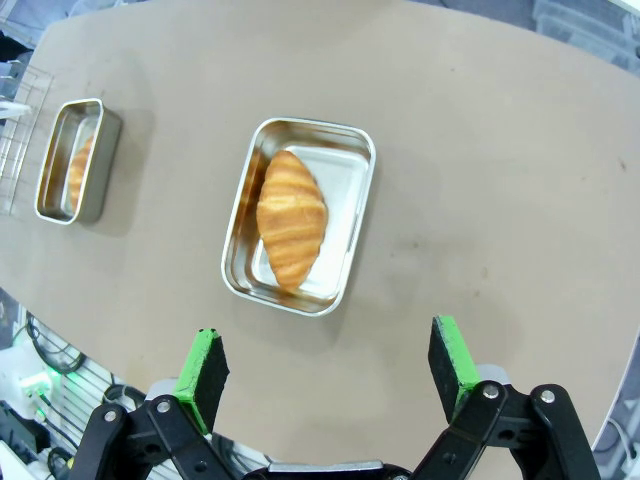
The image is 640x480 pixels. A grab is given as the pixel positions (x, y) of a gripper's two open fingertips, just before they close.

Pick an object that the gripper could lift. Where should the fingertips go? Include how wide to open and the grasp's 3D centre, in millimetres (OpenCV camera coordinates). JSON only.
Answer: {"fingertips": [[347, 223], [372, 229]], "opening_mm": 27, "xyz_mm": [41, -22, 374]}

